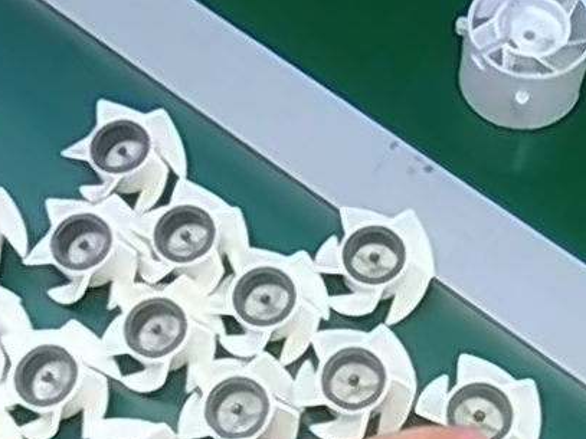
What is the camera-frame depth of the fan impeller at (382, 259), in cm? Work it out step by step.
Opposite edges: (316, 266), (435, 266)
Actual size parallel to the image plane ≈ 4.4 cm
Apparent size = 435 - 316 = 119 px
Focal length ≈ 980 px
Depth = focal length * actual size / apparent size = 980 * 4.4 / 119 = 36.2 cm
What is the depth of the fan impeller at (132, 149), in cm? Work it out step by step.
Opposite edges: (61, 154), (186, 154)
Actual size parallel to the image plane ≈ 4.8 cm
Apparent size = 186 - 61 = 125 px
Depth = focal length * actual size / apparent size = 980 * 4.8 / 125 = 37.6 cm
